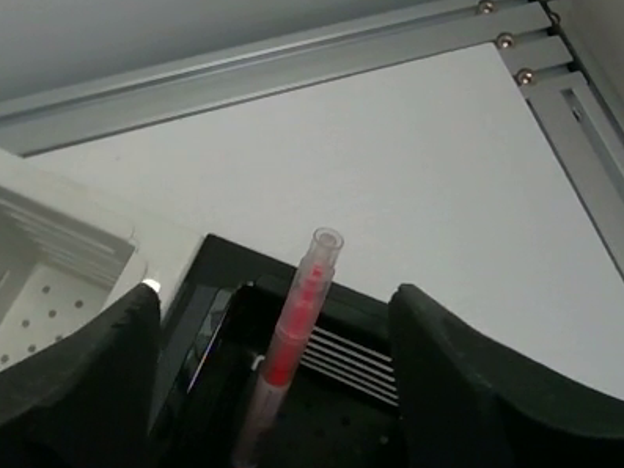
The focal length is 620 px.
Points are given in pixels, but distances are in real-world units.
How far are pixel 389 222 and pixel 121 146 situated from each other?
0.500 ft

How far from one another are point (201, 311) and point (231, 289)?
0.010 m

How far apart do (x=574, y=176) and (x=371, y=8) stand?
0.171 m

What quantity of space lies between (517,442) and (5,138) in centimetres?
34.9

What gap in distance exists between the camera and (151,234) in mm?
183

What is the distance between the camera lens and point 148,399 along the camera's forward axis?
0.425 feet

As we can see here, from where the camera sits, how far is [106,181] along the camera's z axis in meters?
0.329

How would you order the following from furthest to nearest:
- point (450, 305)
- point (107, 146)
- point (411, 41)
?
1. point (411, 41)
2. point (107, 146)
3. point (450, 305)

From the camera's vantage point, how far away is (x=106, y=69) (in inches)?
15.16

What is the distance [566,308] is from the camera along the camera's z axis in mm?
317

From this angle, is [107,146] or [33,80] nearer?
[107,146]

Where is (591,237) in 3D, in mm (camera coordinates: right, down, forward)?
(147, 2, 332)

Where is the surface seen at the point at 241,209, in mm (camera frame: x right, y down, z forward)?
(-38, -13, 327)

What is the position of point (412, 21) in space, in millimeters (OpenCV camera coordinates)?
(66, -141, 406)

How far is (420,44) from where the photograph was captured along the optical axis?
394 millimetres

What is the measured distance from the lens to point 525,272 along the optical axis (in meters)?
0.323

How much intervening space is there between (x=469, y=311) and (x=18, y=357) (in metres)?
0.213

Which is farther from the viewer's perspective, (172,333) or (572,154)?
(572,154)

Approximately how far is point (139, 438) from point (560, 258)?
26.3 cm

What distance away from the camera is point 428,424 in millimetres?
111

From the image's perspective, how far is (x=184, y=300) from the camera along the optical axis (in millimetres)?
178

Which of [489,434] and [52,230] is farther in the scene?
[52,230]

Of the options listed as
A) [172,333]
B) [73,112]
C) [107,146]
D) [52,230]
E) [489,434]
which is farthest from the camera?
[73,112]
